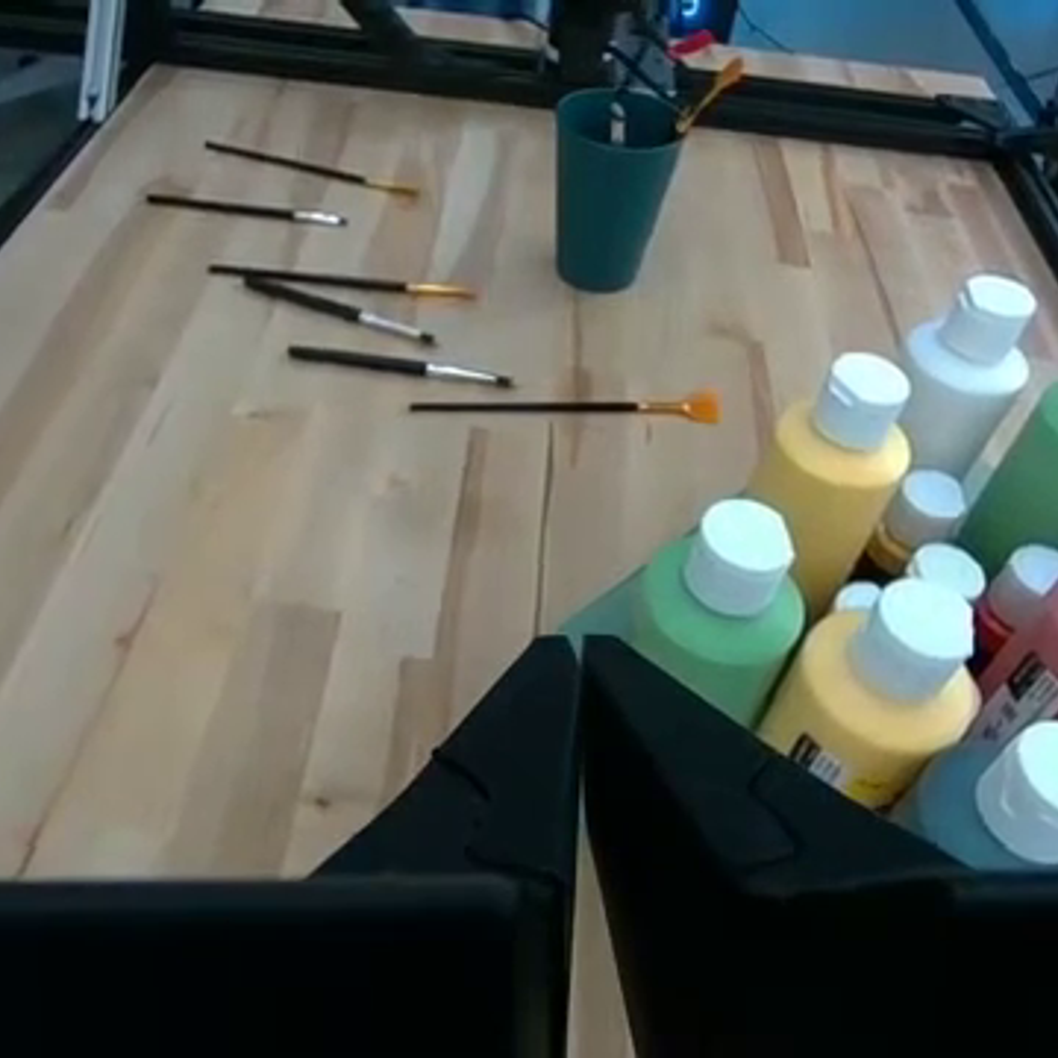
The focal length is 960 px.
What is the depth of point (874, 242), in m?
0.701
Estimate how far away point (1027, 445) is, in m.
0.372
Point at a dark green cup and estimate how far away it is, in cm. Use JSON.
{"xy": [612, 177], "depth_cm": 56.3}
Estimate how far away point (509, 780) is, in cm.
7.1
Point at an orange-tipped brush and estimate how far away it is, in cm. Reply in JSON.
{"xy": [697, 407], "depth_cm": 55.7}
